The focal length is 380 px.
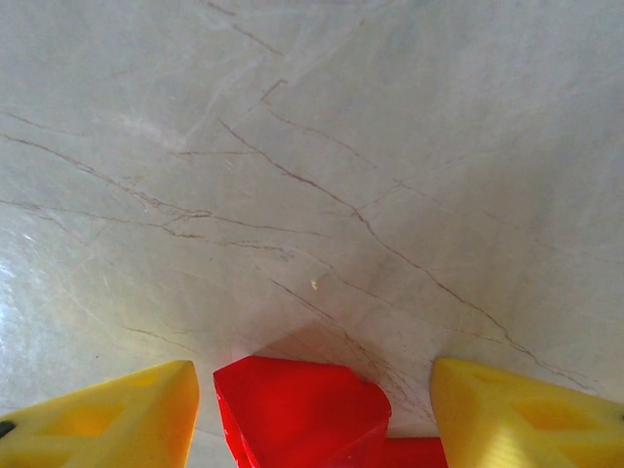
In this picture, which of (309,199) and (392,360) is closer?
(309,199)

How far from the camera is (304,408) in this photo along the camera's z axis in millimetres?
83

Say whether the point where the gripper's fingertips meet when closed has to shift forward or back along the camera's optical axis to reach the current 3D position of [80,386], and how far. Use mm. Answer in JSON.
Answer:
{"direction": "forward", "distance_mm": 21}

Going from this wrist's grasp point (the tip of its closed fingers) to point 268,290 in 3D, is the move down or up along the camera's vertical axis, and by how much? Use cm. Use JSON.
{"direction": "up", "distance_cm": 2.3}

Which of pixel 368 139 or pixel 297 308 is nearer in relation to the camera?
pixel 368 139

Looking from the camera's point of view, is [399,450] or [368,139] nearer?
[368,139]

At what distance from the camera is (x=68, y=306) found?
9.4 cm

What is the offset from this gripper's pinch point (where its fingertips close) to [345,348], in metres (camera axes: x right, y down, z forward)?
(0.007, -0.009, -0.003)

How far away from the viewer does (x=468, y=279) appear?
2.92 inches

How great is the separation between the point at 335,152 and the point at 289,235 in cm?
1.9

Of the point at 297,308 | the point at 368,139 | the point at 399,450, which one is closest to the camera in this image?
the point at 368,139

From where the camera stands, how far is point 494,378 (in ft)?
0.254

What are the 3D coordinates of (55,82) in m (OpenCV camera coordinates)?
(-0.041, -0.025, 0.062)

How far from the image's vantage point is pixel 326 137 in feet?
0.203

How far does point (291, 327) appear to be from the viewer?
0.088 metres

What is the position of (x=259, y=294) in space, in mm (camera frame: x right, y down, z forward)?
(-10, 13, 83)

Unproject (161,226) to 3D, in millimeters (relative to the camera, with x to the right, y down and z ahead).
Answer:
(-29, -2, 76)

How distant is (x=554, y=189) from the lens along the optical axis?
0.203 ft

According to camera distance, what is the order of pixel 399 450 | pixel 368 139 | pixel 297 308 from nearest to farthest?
1. pixel 368 139
2. pixel 297 308
3. pixel 399 450

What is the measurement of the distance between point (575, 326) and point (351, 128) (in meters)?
0.062

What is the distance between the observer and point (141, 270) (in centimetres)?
8.4

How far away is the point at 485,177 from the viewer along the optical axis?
62 millimetres

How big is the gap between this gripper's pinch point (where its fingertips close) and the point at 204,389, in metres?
0.034

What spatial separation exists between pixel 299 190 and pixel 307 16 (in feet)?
0.089

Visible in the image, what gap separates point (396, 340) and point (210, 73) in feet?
0.216

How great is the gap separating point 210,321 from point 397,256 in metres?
0.046
